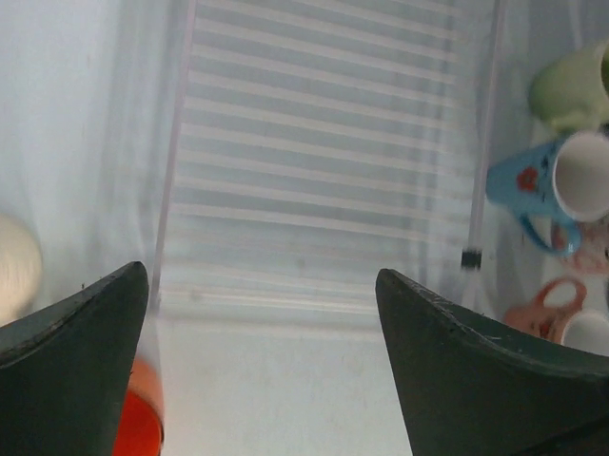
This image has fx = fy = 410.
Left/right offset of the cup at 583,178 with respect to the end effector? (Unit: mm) 331 mm to the right.
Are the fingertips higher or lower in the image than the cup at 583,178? Lower.
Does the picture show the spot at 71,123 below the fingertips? No.
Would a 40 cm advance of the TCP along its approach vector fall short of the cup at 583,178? No.
